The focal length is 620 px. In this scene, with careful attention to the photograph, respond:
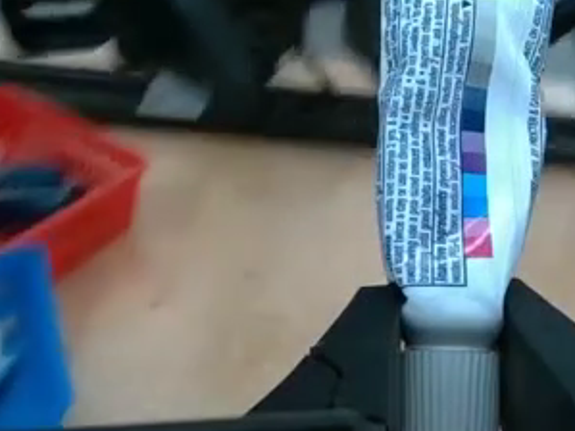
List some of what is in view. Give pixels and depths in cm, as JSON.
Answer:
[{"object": "white tube", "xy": [449, 129], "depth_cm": 9.5}]

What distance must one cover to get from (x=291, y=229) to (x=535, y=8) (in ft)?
1.23

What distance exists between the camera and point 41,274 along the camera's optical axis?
344 millimetres

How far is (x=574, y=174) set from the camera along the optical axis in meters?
0.54

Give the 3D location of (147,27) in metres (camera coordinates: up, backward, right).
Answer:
(0.061, -0.211, -0.045)

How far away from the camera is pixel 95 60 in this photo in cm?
61.7

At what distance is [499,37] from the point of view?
9.2 centimetres

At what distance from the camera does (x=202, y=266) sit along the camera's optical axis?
43.2 cm

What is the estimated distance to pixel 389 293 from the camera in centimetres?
9.9

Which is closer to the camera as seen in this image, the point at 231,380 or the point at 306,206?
the point at 231,380

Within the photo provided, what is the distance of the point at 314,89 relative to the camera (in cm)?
58.4

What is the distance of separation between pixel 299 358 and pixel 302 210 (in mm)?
138

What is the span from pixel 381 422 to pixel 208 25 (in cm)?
14.7

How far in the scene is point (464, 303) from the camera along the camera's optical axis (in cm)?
8.9

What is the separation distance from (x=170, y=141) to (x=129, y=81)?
0.279 ft

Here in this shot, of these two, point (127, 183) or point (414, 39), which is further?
point (127, 183)

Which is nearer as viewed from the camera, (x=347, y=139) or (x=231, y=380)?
(x=231, y=380)

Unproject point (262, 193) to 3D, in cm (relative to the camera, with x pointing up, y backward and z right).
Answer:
(1.7, -49.7, -1.7)
